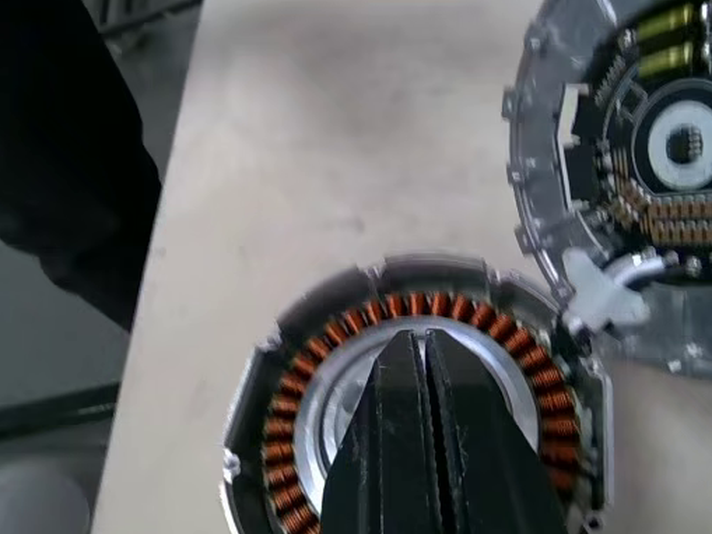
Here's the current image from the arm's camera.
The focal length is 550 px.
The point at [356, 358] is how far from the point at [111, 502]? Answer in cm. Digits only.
9.0
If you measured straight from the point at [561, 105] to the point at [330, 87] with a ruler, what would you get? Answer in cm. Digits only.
13.7
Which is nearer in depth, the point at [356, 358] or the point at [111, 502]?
point at [356, 358]
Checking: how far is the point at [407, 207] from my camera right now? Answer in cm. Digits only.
18.5
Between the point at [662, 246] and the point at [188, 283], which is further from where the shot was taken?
point at [188, 283]
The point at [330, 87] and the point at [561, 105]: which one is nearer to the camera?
point at [561, 105]
